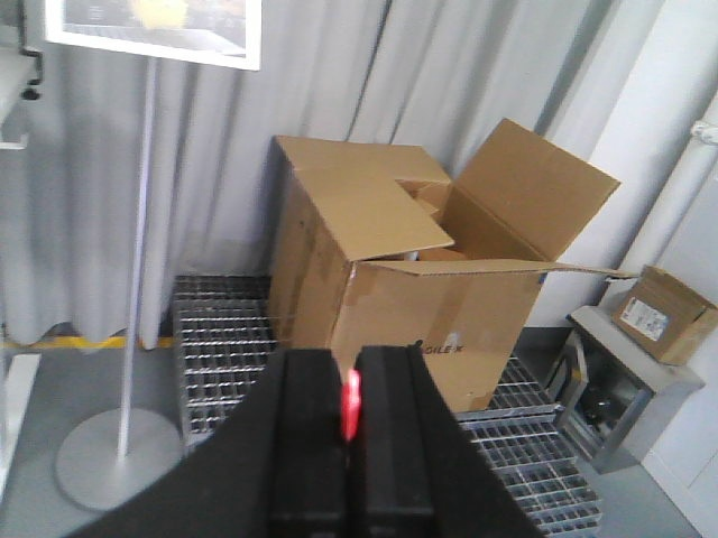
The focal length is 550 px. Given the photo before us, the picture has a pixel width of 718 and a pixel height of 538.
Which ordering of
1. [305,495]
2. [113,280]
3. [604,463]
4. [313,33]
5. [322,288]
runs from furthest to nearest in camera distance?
[604,463]
[113,280]
[313,33]
[322,288]
[305,495]

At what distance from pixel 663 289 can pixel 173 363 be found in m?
1.398

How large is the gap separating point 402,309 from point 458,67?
2.668 ft

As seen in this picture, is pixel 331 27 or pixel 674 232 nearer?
pixel 331 27

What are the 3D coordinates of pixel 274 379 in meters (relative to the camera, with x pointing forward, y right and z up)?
(0.100, -0.013, -0.024)

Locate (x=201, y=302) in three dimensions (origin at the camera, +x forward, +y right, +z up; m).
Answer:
(1.596, -0.419, -0.166)

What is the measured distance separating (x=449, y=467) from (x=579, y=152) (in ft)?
5.923

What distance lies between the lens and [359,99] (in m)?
1.584

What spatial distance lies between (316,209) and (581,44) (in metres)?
0.920

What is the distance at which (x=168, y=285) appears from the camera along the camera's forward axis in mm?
1585

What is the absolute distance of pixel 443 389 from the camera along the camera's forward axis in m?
1.315

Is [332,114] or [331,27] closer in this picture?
[331,27]

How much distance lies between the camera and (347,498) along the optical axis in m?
0.077

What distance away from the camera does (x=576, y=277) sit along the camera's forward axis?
1929 millimetres

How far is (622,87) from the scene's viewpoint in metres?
1.594

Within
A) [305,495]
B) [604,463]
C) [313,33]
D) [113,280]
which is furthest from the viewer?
[604,463]

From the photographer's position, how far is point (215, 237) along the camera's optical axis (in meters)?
1.706

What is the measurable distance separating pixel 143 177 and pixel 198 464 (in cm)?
95.5

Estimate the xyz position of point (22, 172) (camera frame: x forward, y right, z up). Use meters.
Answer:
(1.314, -0.763, 0.171)

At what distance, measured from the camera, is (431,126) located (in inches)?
66.43

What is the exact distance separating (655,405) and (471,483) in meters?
1.718

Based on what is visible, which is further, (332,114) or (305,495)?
(332,114)

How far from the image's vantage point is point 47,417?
135.4cm
